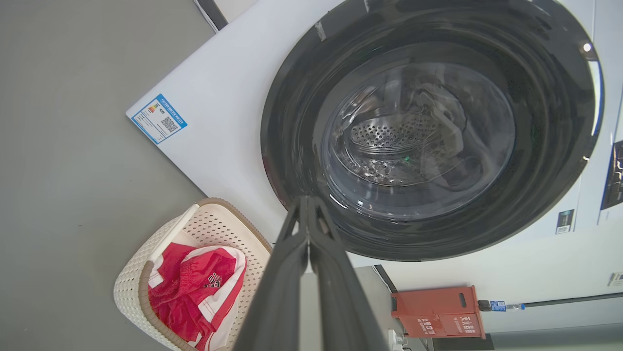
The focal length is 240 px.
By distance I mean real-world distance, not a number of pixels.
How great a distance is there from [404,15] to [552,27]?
0.162 m

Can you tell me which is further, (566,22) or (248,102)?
(248,102)

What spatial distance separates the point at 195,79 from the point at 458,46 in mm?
392

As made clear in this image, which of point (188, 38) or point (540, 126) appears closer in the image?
point (540, 126)

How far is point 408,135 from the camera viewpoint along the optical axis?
422mm

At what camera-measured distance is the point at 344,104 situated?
389 millimetres

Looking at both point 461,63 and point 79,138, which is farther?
point 79,138

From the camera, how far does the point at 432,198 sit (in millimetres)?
467

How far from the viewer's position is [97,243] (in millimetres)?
378

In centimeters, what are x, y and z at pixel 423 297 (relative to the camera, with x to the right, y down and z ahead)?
(66.1, 75.8, 135.1)

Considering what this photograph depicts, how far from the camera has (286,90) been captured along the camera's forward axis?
36.1 centimetres

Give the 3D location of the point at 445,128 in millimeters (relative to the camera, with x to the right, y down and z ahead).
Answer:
(229, -65, 397)

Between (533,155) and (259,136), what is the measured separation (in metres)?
0.436

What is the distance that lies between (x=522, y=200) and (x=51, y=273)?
0.728 metres

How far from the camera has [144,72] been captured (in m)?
0.552

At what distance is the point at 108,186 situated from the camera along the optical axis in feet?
1.369

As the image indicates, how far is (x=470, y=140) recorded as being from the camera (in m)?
0.388

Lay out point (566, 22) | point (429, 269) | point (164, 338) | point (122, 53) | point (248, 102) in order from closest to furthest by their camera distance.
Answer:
point (566, 22) < point (164, 338) < point (248, 102) < point (122, 53) < point (429, 269)

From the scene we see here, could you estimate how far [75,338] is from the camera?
0.314 metres

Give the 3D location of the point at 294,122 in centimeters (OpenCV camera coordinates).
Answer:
(-2.5, -7.5, 39.8)

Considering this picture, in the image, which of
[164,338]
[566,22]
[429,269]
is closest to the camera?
[566,22]

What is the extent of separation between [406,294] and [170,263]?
1.410 m

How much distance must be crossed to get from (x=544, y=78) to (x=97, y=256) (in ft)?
2.275
